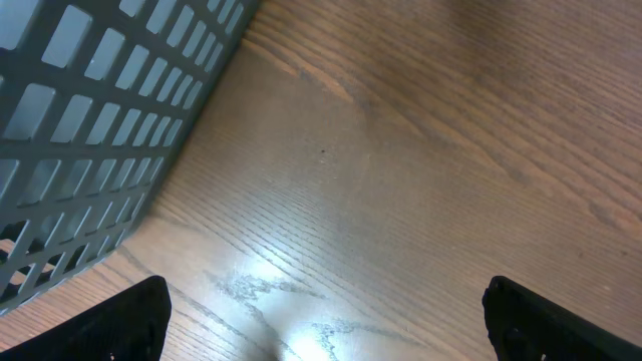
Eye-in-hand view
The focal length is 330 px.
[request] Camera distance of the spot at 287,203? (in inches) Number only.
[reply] 12.7
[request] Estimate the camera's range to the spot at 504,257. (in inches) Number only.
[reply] 12.2
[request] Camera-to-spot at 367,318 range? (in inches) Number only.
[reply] 12.6
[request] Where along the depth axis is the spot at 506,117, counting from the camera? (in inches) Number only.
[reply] 12.0
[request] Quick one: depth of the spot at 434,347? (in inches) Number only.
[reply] 12.5
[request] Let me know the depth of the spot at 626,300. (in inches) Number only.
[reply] 11.9
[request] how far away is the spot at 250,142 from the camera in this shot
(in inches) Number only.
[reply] 12.8
